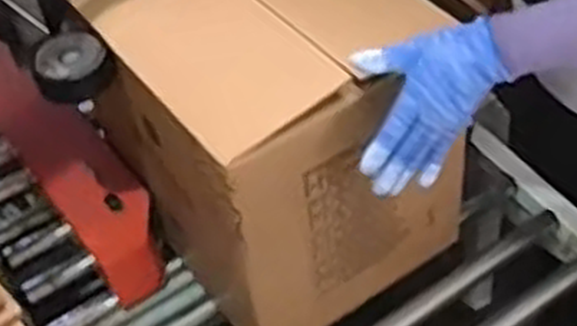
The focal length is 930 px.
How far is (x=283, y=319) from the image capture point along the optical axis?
0.98 meters

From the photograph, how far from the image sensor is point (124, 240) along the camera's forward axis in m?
1.05

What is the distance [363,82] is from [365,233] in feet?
0.64

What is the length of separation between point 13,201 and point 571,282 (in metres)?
0.75

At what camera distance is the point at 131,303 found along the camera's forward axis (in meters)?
1.11

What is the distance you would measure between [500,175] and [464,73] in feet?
1.47

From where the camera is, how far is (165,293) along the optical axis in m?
1.11

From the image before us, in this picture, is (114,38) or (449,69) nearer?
(449,69)

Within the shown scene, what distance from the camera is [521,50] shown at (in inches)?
30.83

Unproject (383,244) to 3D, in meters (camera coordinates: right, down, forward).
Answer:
(0.104, 0.089, 1.001)

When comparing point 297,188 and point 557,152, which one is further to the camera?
point 557,152

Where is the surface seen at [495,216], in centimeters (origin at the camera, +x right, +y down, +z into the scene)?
(27.1, 6.9, 119.1)

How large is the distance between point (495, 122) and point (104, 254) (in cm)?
58.1

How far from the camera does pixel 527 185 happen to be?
1200 millimetres

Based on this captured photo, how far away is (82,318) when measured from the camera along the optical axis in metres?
1.09

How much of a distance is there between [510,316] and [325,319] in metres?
0.22

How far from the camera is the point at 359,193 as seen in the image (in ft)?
3.00

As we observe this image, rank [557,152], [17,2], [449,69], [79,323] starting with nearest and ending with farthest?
[449,69], [17,2], [79,323], [557,152]

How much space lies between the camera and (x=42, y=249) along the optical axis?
1.18 meters

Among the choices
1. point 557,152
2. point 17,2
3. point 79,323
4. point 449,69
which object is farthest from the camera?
point 557,152

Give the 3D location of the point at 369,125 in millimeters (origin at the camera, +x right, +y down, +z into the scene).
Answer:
(75, -34, 852)

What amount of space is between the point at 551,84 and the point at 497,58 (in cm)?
18.0
